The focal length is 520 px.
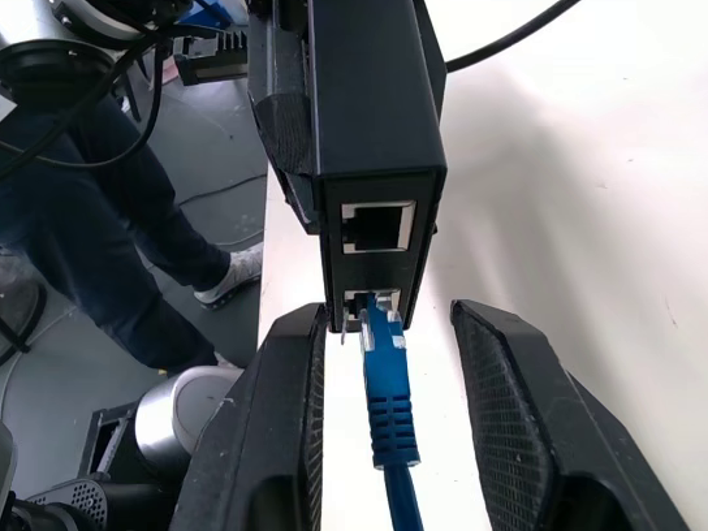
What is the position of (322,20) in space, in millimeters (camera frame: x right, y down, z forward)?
(-6, -46, 97)

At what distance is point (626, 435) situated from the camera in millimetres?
63

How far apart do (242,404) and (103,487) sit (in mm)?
310

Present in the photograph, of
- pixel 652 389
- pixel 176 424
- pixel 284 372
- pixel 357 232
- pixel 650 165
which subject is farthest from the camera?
pixel 176 424

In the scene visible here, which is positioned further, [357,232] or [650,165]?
[650,165]

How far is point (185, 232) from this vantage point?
3.501ft

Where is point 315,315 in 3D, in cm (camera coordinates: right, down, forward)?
(-0.7, 0.8, 8.7)

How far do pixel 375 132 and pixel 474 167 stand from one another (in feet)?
0.617

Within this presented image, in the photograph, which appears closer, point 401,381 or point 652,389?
point 401,381

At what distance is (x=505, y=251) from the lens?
229 mm

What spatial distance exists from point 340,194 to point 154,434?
33.7 centimetres

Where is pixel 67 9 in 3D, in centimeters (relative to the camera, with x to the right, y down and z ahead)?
(-13.7, -12.2, 23.9)

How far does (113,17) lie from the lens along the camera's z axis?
9.46 inches

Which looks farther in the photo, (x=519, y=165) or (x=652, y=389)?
(x=519, y=165)

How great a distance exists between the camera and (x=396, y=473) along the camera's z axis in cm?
8.9

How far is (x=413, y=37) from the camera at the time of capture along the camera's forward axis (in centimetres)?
9.6

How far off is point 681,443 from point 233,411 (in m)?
0.159

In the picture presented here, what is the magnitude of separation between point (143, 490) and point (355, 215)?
323 millimetres

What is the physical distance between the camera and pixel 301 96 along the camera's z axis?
0.105m

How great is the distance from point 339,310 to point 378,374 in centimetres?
2.0

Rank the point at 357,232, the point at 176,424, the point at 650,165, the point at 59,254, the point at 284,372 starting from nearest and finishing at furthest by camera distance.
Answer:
1. the point at 284,372
2. the point at 357,232
3. the point at 650,165
4. the point at 176,424
5. the point at 59,254

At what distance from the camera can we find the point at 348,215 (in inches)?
3.54

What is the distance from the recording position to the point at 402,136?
85 millimetres
